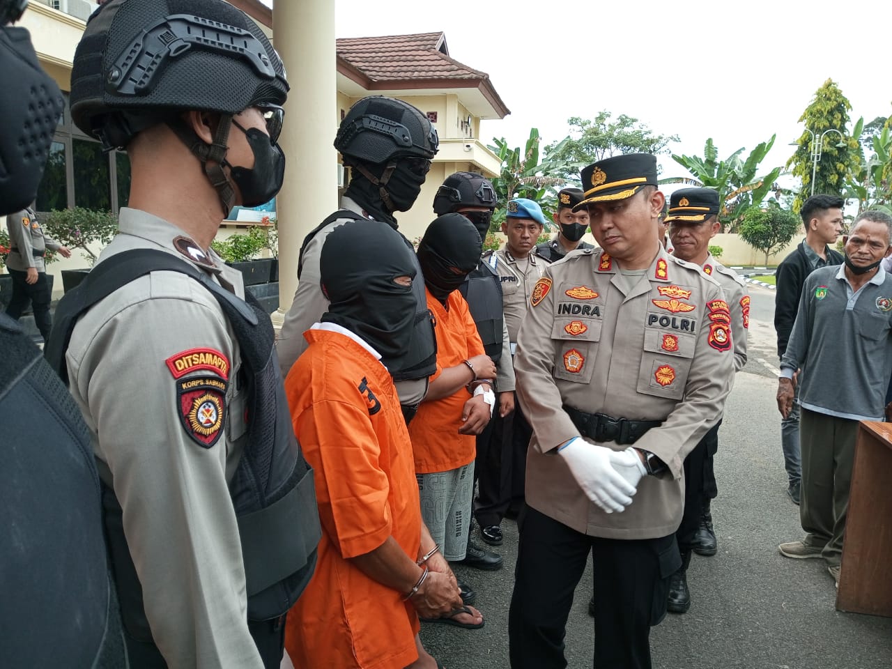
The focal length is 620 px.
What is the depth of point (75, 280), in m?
7.387
